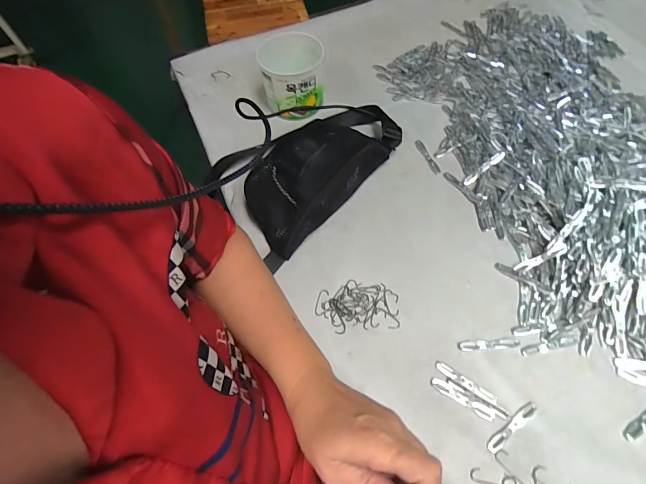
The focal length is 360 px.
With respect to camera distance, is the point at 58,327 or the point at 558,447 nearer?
the point at 58,327

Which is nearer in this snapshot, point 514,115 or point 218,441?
point 218,441

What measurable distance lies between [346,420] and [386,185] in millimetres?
351

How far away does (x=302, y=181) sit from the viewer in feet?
1.495

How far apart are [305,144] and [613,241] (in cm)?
39.3

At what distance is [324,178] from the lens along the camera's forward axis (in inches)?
18.00

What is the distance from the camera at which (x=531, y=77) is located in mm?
623

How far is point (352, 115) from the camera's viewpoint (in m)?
0.574

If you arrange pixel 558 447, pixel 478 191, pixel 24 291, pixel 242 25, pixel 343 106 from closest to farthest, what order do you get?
pixel 24 291
pixel 558 447
pixel 478 191
pixel 343 106
pixel 242 25

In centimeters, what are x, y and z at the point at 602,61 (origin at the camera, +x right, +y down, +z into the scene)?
(50.4, -32.7, 65.2)

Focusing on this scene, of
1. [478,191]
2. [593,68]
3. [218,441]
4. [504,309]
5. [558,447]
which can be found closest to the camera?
[218,441]

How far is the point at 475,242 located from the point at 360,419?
30.7 centimetres

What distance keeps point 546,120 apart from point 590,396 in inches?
15.41

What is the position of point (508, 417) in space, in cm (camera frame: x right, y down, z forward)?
(19.4, 18.3, 37.7)

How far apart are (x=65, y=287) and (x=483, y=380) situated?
0.395 m

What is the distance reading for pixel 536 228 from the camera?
475 millimetres

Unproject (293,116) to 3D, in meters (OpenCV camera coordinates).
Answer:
(-0.048, -0.204, 0.587)

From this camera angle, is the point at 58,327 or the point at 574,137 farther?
the point at 574,137

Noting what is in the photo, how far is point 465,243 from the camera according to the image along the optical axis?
1.551 feet

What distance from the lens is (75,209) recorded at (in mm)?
175

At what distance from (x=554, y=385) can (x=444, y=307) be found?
0.138 meters

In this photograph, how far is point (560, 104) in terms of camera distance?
1.866 ft

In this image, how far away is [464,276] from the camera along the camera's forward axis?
0.451 metres
